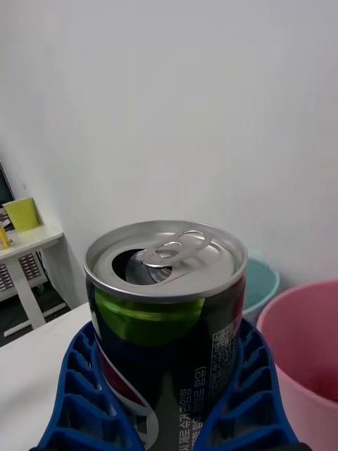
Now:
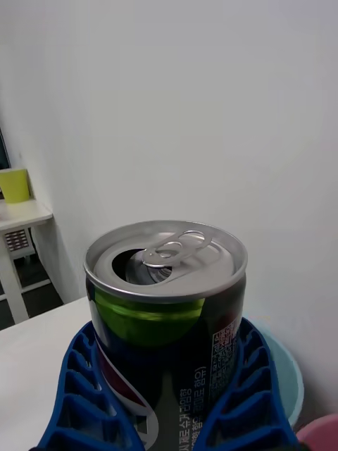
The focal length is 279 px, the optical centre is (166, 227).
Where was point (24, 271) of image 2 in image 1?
[40, 299]
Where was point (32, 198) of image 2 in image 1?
[41, 224]
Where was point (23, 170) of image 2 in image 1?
[29, 199]
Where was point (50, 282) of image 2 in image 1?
[66, 305]
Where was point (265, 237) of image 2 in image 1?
[235, 184]
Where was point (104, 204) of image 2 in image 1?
[110, 205]
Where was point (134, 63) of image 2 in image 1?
[119, 79]
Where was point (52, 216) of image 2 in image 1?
[62, 234]
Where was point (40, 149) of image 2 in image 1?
[44, 174]
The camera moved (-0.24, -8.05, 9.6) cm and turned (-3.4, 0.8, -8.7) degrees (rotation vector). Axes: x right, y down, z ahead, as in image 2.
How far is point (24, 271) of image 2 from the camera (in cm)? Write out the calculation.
In image 1: (40, 299)
Lens distortion: small
Without the rotation = (40, 299) rotated by (3.4, -0.8, 8.7) degrees = (29, 262)
Parallax in y = 262 - 271 = -9 px, too small to triangulate
Depth ≈ 288.4 cm
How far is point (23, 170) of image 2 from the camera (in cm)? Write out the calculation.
In image 1: (29, 199)
Lens distortion: small
Without the rotation = (29, 199) rotated by (3.4, -0.8, 8.7) degrees = (30, 161)
Parallax in y = 161 - 170 = -9 px, too small to triangulate
Depth ≈ 172.2 cm
